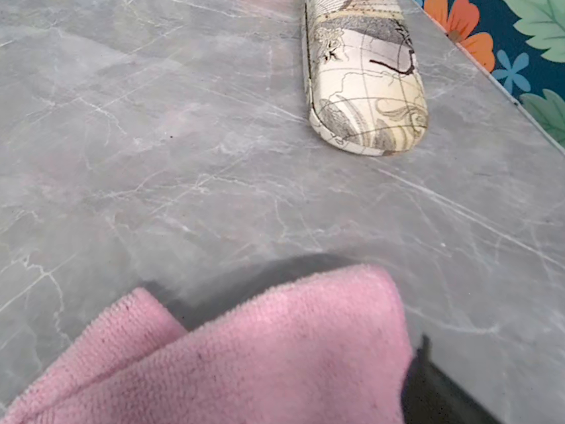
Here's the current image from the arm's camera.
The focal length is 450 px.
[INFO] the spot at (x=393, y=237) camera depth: 23.4 centimeters
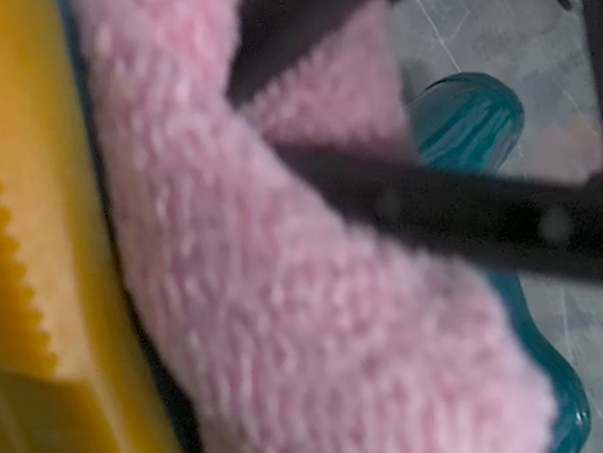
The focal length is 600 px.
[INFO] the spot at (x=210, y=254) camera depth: 6.5 centimeters
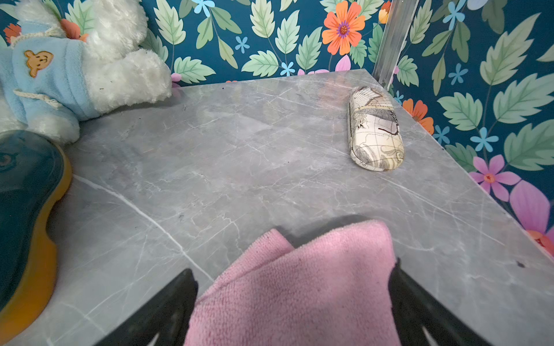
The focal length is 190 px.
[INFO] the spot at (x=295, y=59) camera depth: 38.2 centimeters
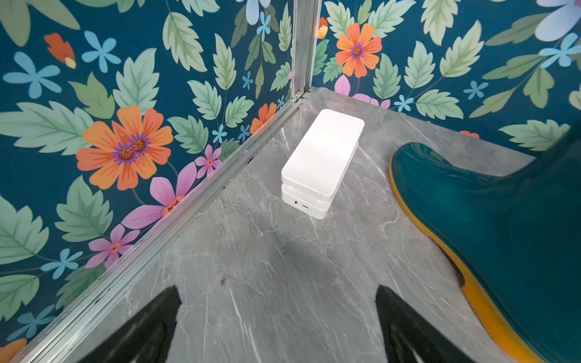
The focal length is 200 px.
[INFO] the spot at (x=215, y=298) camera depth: 21.7 centimeters
